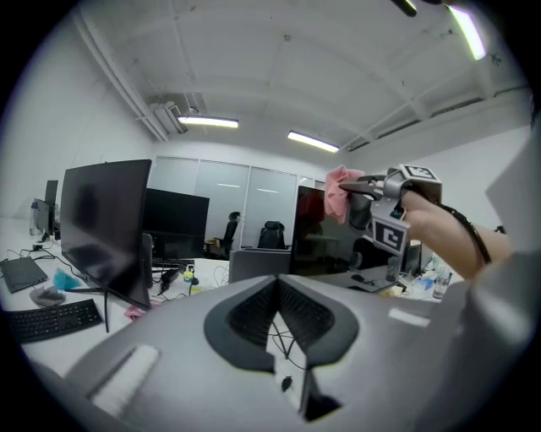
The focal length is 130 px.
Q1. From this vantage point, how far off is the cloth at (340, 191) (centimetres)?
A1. 24.7

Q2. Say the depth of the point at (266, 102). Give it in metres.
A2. 2.233

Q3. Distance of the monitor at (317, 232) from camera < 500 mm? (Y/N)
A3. Y

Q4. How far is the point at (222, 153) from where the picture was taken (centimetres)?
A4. 267.5

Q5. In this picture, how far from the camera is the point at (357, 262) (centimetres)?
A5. 36.2

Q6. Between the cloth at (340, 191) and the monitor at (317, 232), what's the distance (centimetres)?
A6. 12.6

